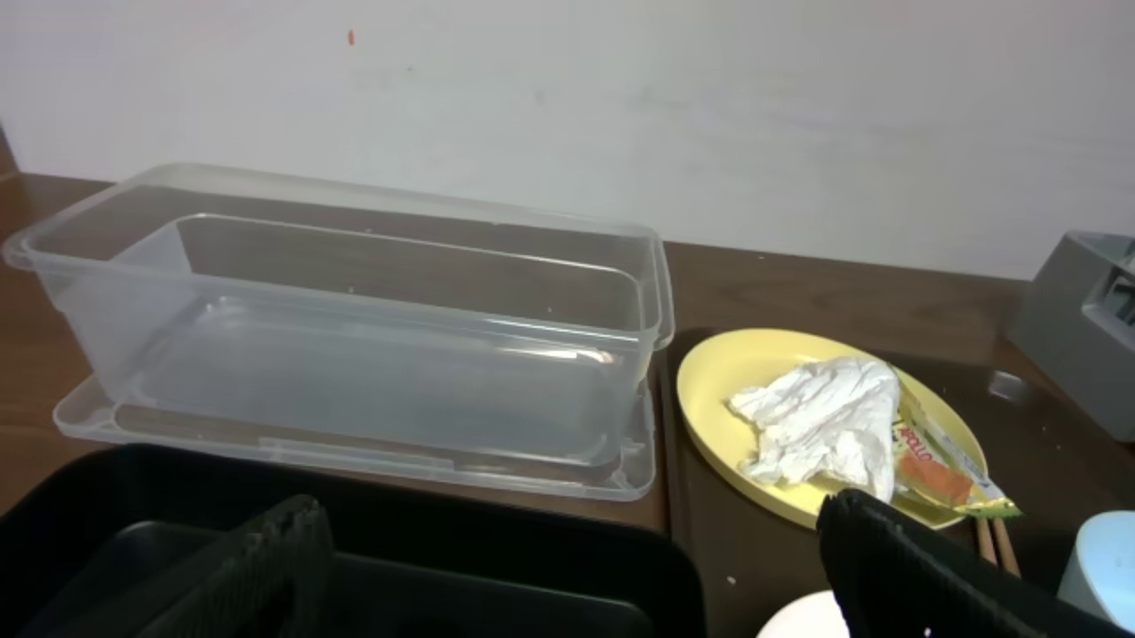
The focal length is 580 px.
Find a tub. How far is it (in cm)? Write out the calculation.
Pixel: (355, 319)
Endpoints: (17, 264), (653, 352)
Size in the image = sqrt((653 - 17)^2 + (352 - 264)^2) = 642 px
Physical size: about 30.2 cm
Distance from the camera = focal length * physical size / size in the image = 580 * 30.2 / 642 = 27.3 cm
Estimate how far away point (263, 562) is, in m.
0.076
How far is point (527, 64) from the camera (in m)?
0.522
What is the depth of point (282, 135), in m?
0.554
